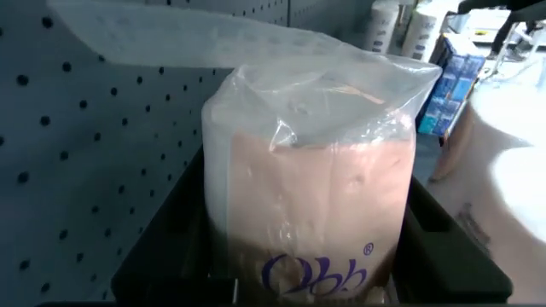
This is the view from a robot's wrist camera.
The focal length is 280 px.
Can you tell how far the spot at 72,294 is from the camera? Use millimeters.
206 mm.

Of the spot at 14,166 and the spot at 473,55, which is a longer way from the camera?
The spot at 473,55.

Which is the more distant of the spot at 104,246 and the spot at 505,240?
The spot at 104,246.

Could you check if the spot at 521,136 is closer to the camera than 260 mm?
Yes.

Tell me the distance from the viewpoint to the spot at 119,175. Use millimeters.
219 mm.

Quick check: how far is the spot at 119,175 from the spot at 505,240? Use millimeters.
239 mm.

